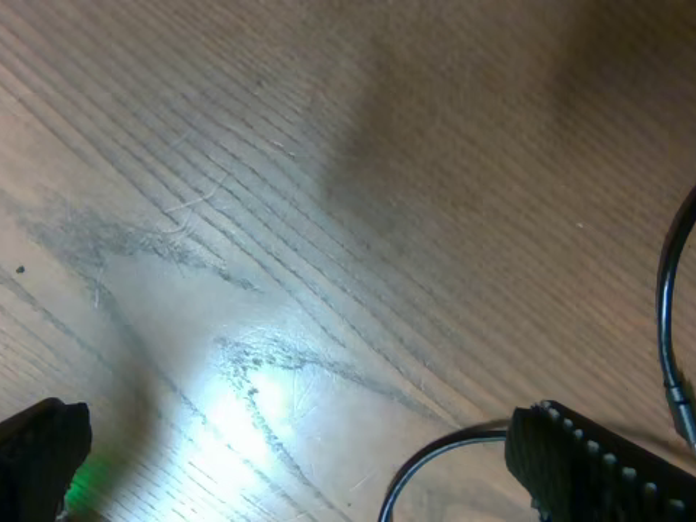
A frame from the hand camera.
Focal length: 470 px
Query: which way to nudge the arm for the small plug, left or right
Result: right
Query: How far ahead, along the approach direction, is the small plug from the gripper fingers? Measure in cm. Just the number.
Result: 7.4
